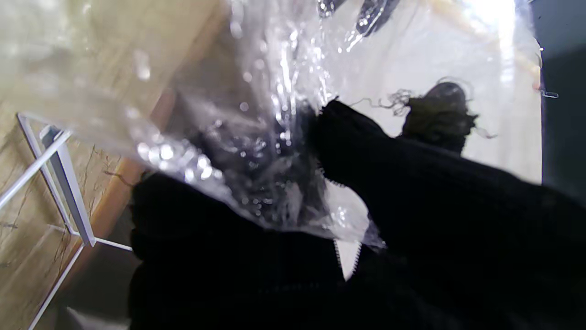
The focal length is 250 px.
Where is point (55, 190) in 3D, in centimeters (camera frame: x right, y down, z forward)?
(-23.7, 2.6, 24.6)

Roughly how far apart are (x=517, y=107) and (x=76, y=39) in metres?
1.009

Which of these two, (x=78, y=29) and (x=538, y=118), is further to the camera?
(x=538, y=118)

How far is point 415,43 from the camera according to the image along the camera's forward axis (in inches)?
28.32

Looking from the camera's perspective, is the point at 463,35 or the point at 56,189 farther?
the point at 463,35

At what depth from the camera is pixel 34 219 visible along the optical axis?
24.0 cm

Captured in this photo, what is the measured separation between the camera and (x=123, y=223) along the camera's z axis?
1.258 ft

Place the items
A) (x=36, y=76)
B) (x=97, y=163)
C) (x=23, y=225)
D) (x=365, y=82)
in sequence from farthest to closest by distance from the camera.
(x=365, y=82) > (x=97, y=163) > (x=23, y=225) > (x=36, y=76)

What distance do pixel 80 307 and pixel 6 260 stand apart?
0.189 metres

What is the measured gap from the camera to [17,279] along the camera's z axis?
0.265m

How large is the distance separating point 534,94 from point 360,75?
59.2cm

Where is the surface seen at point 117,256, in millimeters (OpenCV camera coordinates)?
(-268, 141, 378)

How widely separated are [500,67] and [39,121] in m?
1.046

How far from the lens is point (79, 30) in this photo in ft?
0.540

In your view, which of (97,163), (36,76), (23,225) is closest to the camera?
(36,76)

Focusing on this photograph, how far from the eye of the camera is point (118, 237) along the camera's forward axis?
375mm

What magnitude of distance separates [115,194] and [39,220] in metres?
0.141

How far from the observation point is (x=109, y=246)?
0.381 metres

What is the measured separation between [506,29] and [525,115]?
29.9 cm

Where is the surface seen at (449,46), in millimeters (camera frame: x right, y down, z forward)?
(470, -352, 742)

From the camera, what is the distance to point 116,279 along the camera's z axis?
37.6 centimetres

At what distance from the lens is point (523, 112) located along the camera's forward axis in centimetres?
74.4

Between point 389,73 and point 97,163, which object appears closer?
point 97,163
